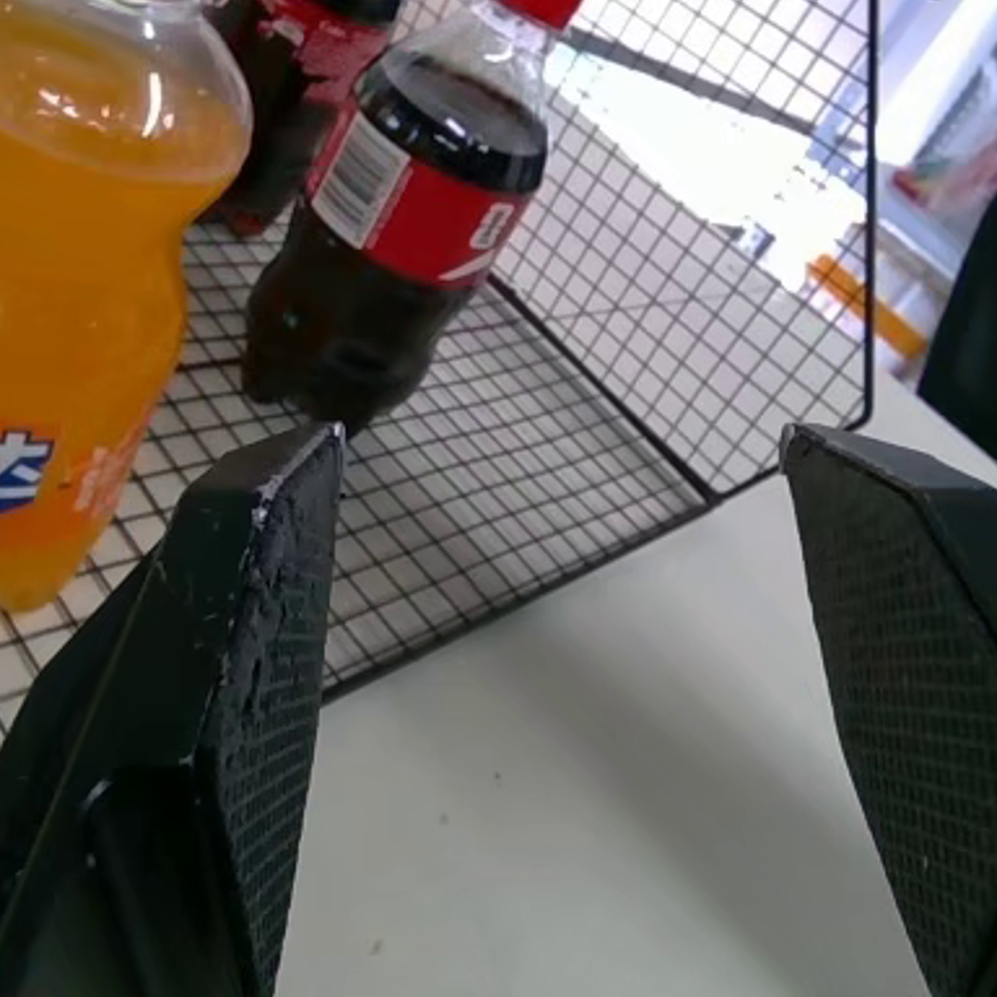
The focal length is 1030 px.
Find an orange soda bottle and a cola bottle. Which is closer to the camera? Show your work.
Orange soda bottle: at (6, 315), depth ~ 17.1 cm
Cola bottle: at (427, 177), depth ~ 27.0 cm
Compare the depths: 17.1 < 27.0
Answer: orange soda bottle
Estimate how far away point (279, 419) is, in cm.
31.9
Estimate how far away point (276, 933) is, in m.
0.073
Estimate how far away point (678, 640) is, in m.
0.329
